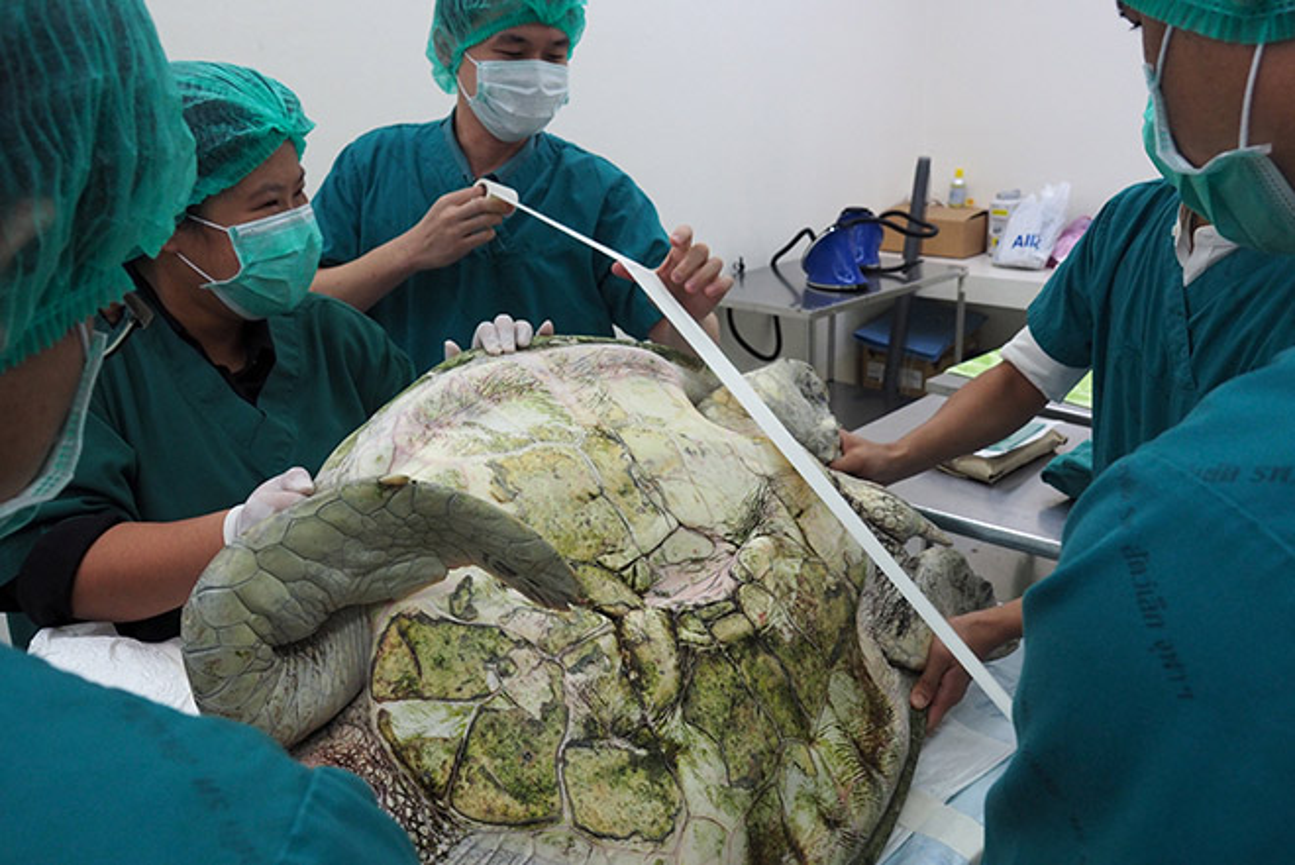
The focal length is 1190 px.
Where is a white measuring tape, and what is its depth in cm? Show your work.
Location: (783, 444)
Endpoints: (493, 181), (1011, 714)
Size in pixels = √((1011 - 493)² + (714 - 181)²) = 743 px
Physical size ≈ 86.5 cm
Depth = focal length · physical size / size in pixels = 1190 · 86.5 / 743 = 138.5 cm
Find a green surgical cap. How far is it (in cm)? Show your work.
Location: (236, 122)
Endpoints: (220, 63), (250, 173)
Size in pixels = √((250 - 220)² + (173 - 63)²) = 114 px
Physical size ≈ 12.9 cm
Depth = focal length · physical size / size in pixels = 1190 · 12.9 / 114 = 134.7 cm
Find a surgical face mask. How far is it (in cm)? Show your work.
Location: (267, 263)
Endpoints: (220, 299), (318, 226)
Size in pixels = √((318 - 220)² + (299 - 226)²) = 122 px
Physical size ≈ 14.4 cm
Depth = focal length · physical size / size in pixels = 1190 · 14.4 / 122 = 140.5 cm
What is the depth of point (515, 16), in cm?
165.6
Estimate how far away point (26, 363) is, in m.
0.808
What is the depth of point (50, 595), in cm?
124.9
